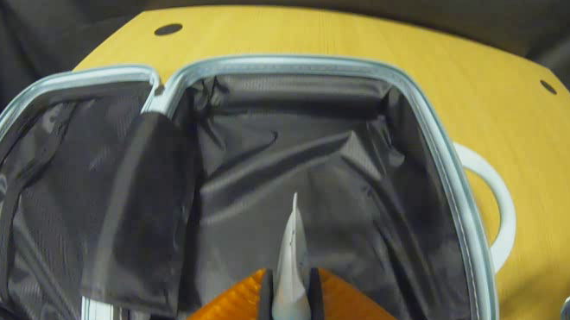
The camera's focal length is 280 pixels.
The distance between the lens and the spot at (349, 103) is 26 cm.
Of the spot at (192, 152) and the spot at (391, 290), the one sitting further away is the spot at (192, 152).
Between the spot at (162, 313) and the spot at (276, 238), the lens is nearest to the spot at (162, 313).
